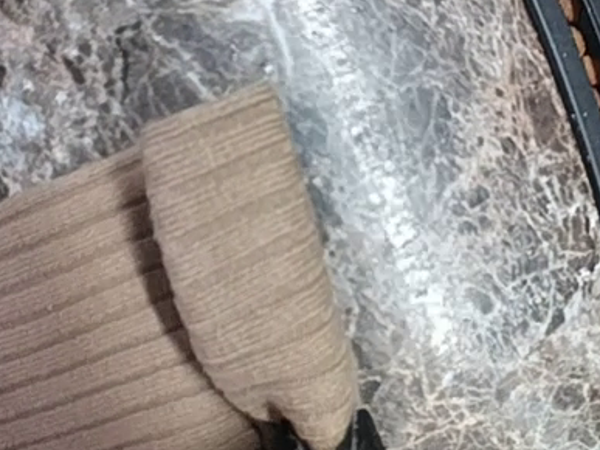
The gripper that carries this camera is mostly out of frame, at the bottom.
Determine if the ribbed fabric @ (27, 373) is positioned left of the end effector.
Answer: Yep.
